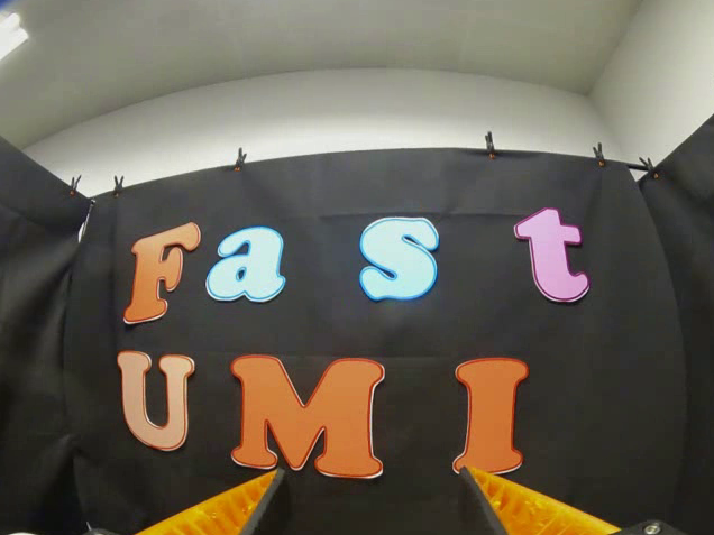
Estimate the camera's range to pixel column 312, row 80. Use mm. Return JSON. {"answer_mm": 2002}
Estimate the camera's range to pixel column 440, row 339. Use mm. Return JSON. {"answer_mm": 748}
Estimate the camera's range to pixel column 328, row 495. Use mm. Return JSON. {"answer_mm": 638}
